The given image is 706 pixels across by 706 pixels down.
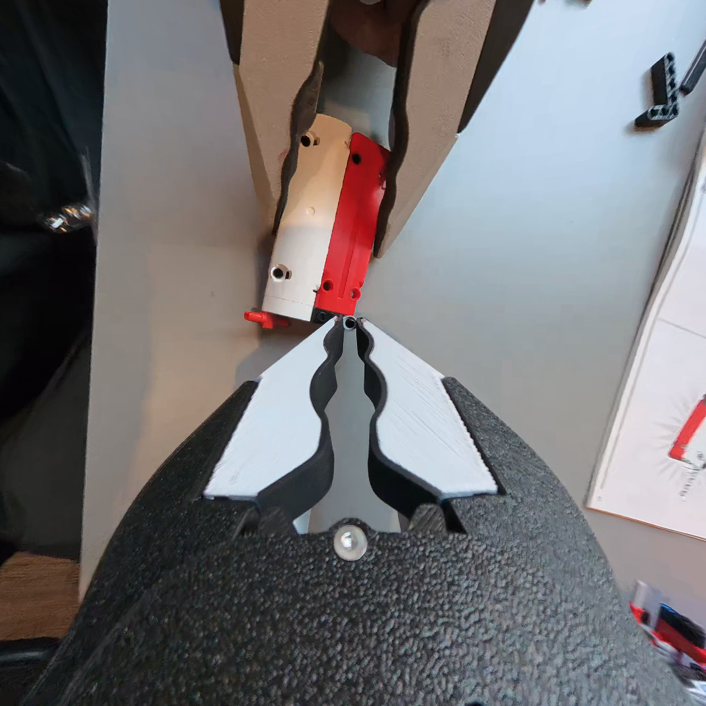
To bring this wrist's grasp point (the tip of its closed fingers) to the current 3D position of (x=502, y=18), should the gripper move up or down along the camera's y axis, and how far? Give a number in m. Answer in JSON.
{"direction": "up", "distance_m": 0.099}

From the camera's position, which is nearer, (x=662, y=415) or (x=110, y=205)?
(x=110, y=205)

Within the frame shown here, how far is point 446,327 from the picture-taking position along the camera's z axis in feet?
0.59

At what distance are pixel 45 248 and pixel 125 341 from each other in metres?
0.09

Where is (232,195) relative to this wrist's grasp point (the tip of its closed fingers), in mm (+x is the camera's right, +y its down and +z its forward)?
(-64, -70, 5)

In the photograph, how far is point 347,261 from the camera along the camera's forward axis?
154 mm

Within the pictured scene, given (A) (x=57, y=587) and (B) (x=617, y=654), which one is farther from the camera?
(A) (x=57, y=587)

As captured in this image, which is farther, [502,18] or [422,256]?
[422,256]

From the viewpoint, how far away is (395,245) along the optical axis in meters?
0.17

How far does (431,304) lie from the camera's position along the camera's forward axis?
177 mm

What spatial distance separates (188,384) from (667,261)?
0.31 meters

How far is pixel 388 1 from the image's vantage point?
0.12m

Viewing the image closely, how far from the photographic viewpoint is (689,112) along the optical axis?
0.648 feet

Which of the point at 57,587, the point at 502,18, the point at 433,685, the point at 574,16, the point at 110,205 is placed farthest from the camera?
the point at 57,587

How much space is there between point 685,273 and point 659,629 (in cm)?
23.4

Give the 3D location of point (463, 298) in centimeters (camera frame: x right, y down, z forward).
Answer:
(6.7, -3.3, 18.0)

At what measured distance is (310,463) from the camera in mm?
69

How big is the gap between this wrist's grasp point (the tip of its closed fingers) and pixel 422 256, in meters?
0.06

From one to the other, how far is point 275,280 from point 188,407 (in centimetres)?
8.3

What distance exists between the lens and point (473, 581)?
0.154 feet

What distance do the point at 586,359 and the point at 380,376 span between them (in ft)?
0.57

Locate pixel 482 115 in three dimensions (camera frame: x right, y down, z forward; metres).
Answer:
(0.078, -0.142, 0.177)

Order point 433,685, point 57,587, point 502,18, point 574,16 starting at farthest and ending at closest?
point 57,587 > point 574,16 > point 502,18 > point 433,685

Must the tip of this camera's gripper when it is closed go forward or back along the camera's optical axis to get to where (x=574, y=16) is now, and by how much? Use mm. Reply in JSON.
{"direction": "forward", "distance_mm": 31}

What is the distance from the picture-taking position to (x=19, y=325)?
17.6 centimetres

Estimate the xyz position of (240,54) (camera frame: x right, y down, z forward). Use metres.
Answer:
(-0.038, -0.101, 0.100)

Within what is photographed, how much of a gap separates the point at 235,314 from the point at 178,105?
0.360ft
